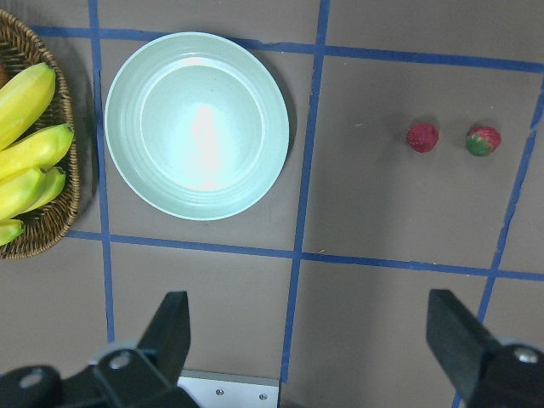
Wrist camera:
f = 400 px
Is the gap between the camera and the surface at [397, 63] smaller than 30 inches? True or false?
true
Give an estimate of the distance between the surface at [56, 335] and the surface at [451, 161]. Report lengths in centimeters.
Looks like 54.9 centimeters.
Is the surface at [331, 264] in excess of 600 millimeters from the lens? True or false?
false
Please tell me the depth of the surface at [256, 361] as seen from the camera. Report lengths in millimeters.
It's about 532 millimeters away.
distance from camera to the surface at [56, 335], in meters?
About 0.536 meters.
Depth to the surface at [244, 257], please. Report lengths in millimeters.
485 millimeters from the camera.
